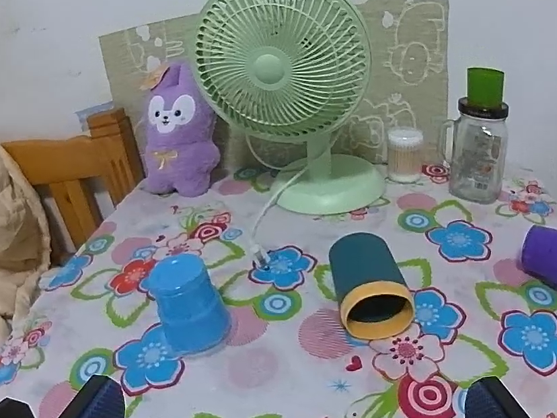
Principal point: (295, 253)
Question: Give the 3D coordinates of the small jar relative to the camera origin, in meters, with the axis convention x right, y down, z forward.
Answer: (0.170, -0.163, 0.597)

Question: In meters, what is the displacement from the camera's optical center to the purple plush toy? Use the axes x right, y down, z forward.
Answer: (-0.187, -0.195, 0.615)

Question: Report the vector from the camera to the green desk fan as three numbers in meters, with axes x right, y down, z forward.
Answer: (-0.002, -0.196, 0.427)

